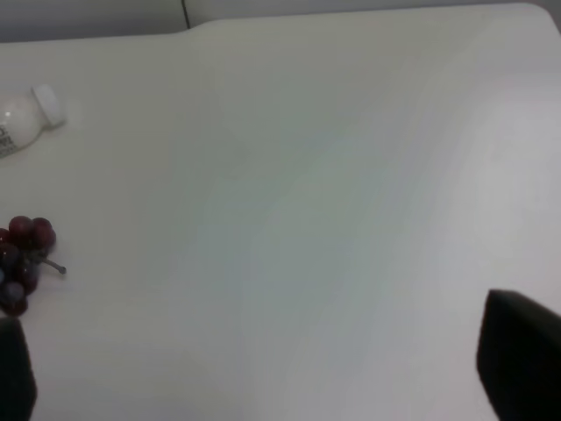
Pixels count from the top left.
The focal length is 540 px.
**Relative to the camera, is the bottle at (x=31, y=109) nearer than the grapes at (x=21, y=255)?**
nope

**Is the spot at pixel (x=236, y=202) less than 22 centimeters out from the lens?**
nope

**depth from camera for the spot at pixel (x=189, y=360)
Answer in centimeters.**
approximately 37.6 centimeters

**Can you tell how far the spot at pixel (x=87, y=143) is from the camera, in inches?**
approximately 19.8 inches

